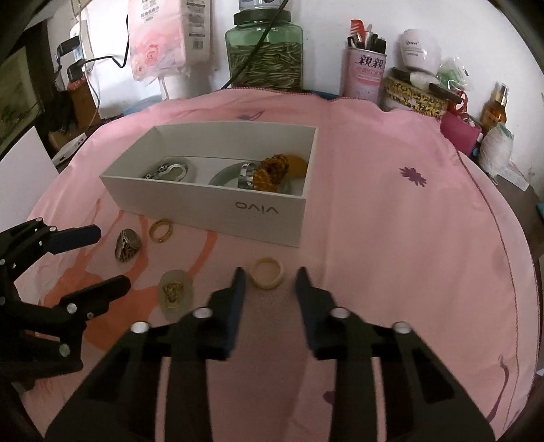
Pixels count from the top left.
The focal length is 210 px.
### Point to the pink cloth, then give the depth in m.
<390, 221>, 0.152 meters

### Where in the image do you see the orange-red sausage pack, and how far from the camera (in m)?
I can't answer that: there isn't an orange-red sausage pack in the photo.

